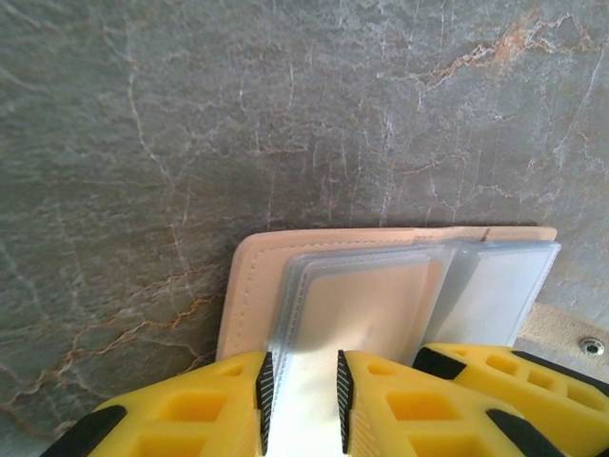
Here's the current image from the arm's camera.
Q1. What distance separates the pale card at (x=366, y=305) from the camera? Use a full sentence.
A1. The distance between the lens and the pale card at (x=366, y=305) is 0.107 m.

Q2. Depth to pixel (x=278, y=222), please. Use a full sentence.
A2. The estimated depth of pixel (x=278, y=222) from the camera is 0.088 m.

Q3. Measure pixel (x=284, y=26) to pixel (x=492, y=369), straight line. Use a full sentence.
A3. From pixel (x=284, y=26) to pixel (x=492, y=369) it is 0.122 m.

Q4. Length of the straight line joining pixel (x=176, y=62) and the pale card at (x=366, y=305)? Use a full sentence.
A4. The segment joining pixel (x=176, y=62) and the pale card at (x=366, y=305) has a length of 0.078 m.

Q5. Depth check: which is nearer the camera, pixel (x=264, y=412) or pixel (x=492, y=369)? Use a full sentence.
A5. Between pixel (x=492, y=369) and pixel (x=264, y=412), the nearer to the camera turns out to be pixel (x=264, y=412).

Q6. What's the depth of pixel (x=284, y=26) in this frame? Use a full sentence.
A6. In camera coordinates, pixel (x=284, y=26) has a depth of 0.071 m.

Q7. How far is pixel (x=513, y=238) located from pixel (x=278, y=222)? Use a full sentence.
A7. The vector from pixel (x=513, y=238) to pixel (x=278, y=222) has a length of 0.116 m.

